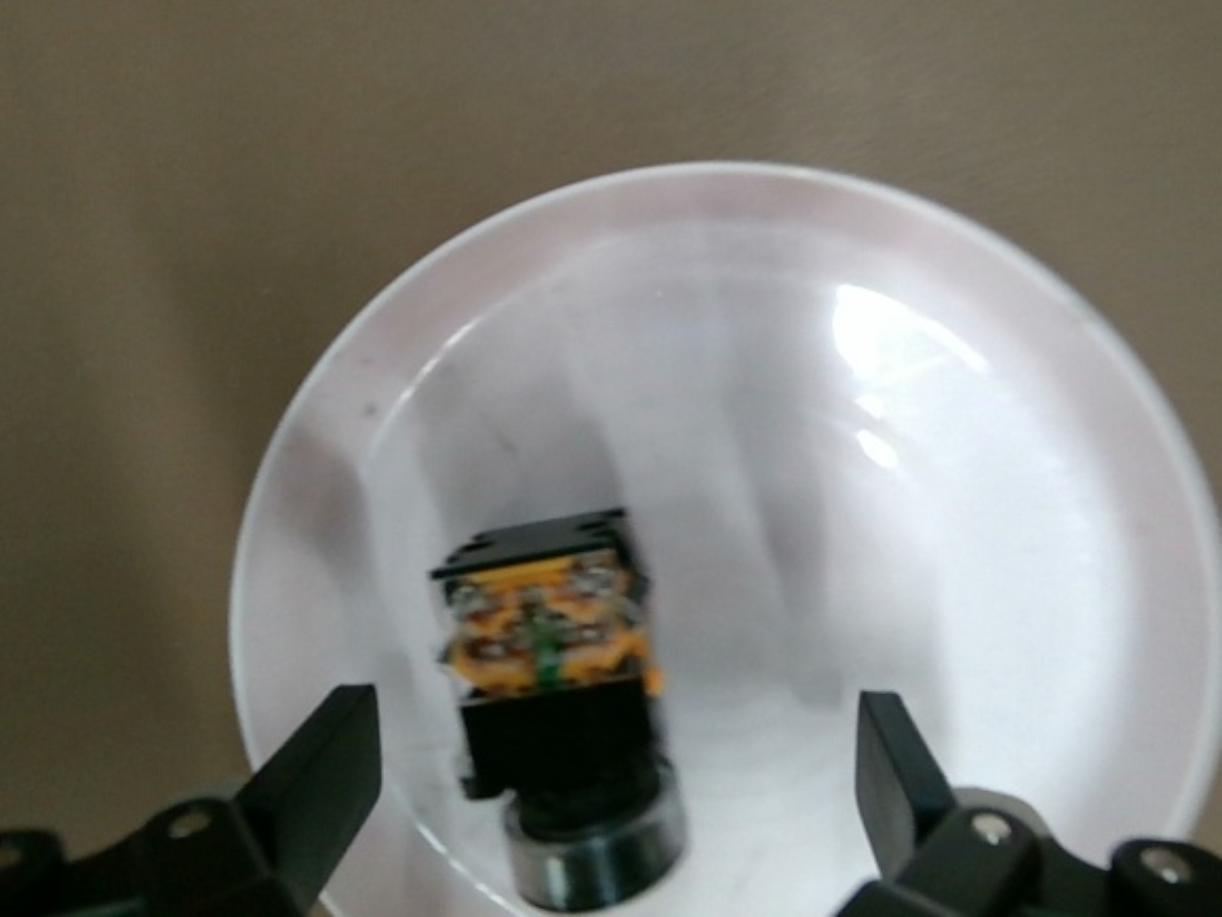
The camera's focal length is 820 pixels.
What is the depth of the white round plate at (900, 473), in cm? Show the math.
Real size ≈ 18.3 cm
Edge pixels: (241, 540), (1220, 540)
Size in pixels = 1220 − 241 = 979 px
Distance from the camera = focal length × real size / size in pixels = 820 × 18.3 / 979 = 15.3 cm
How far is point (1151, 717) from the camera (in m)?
0.157
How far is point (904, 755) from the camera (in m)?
0.123
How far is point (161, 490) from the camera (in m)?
0.170
